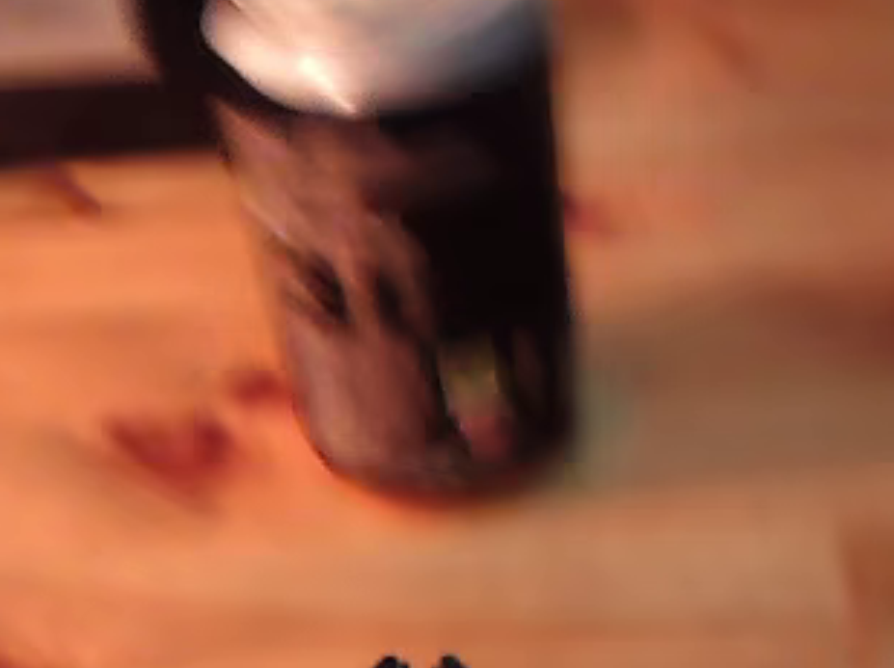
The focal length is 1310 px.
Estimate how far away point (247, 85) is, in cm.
22.9
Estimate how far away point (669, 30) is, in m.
0.45
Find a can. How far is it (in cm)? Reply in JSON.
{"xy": [374, 13], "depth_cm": 22.0}
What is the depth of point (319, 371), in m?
0.27
